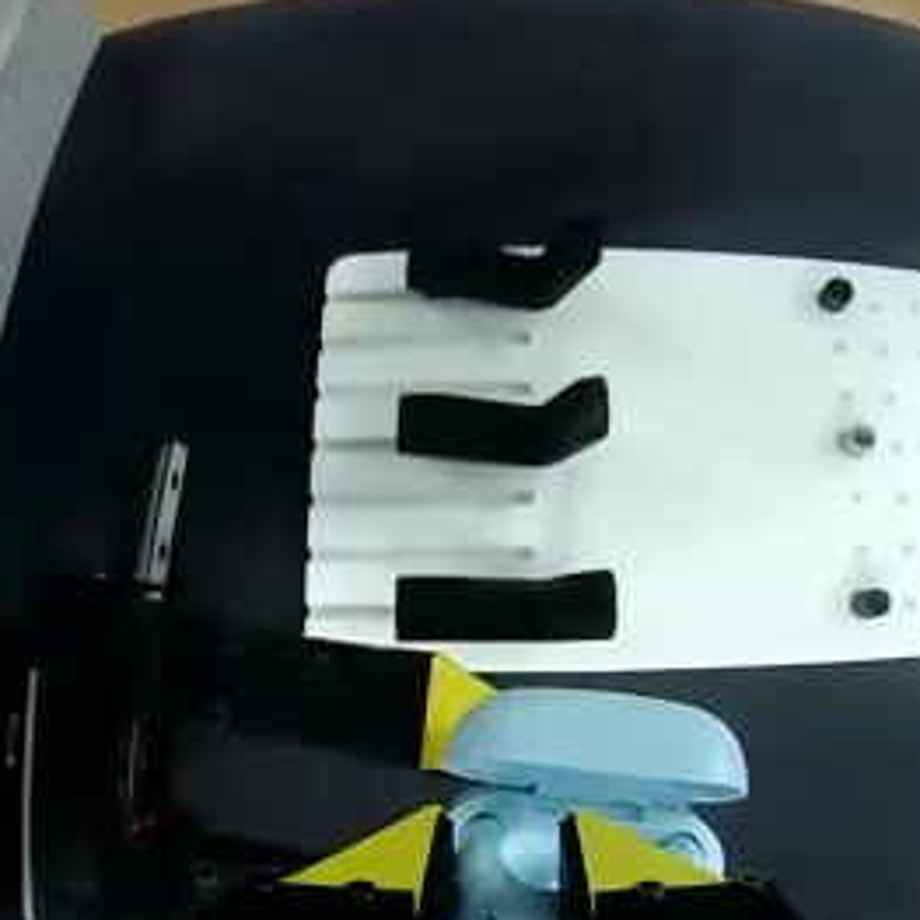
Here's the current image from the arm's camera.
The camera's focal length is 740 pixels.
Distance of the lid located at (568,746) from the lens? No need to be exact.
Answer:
about 4 inches
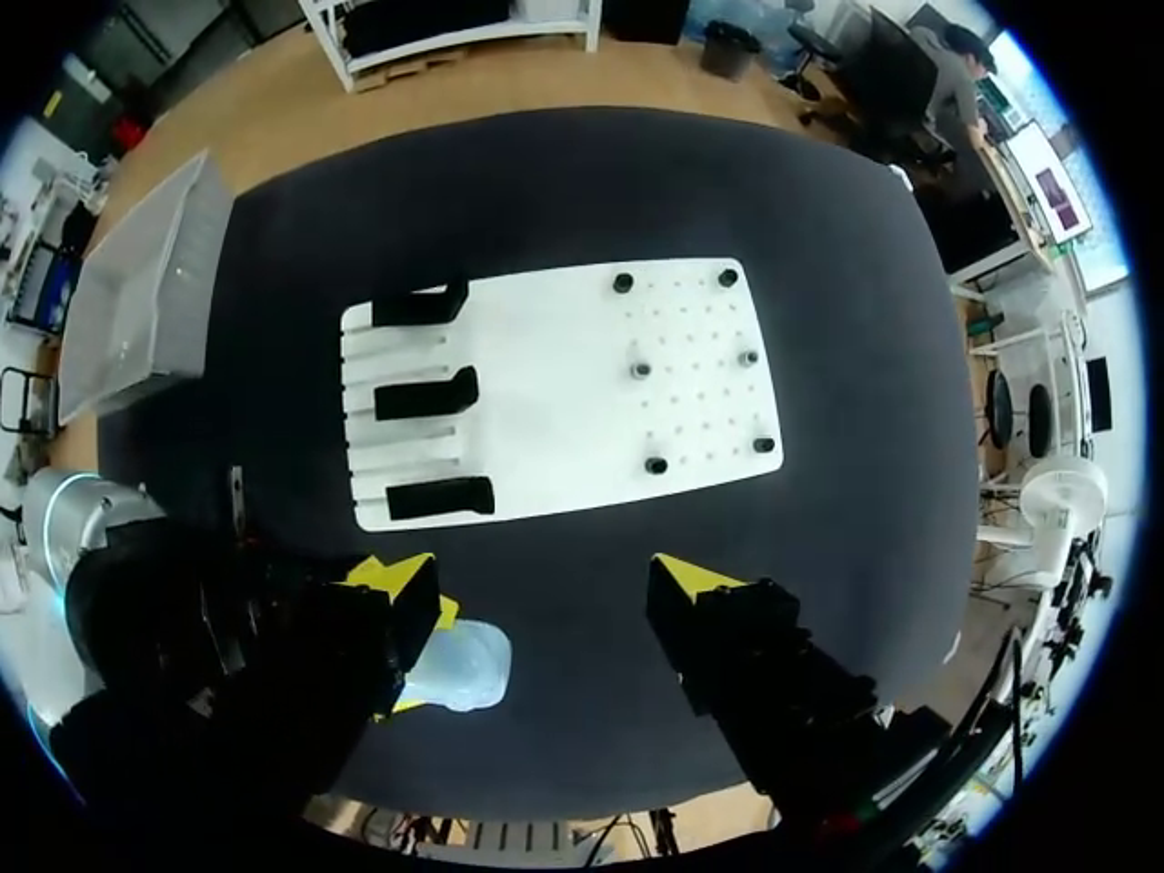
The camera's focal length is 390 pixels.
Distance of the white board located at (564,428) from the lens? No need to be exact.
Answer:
about 9 inches
